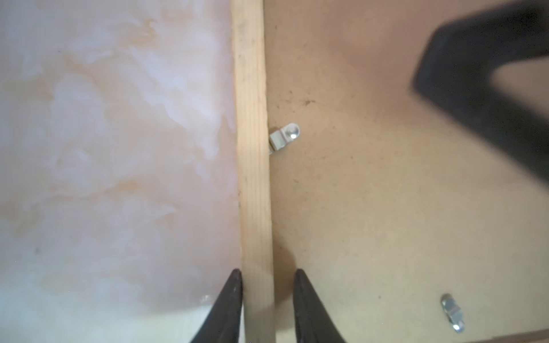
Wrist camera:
Going straight from the brown backing board at (x=386, y=208) to point (x=246, y=202) covers 2.9 inches.
Going straight from point (x=154, y=254) to point (x=343, y=71) covers 5.2 inches.
The distance from the camera to point (x=272, y=148) is 3.7 inches.
The z-distance from the camera to the brown backing board at (x=386, y=208) is 4.0 inches.
The estimated distance from point (x=143, y=178) to point (x=352, y=234) is 4.4 inches.
The photo places point (x=343, y=71) at a depth of 3.8 inches.
Point (x=246, y=202) is at a depth of 3.4 inches.
Seen from the camera, point (x=154, y=254) lies at a depth of 4.0 inches.
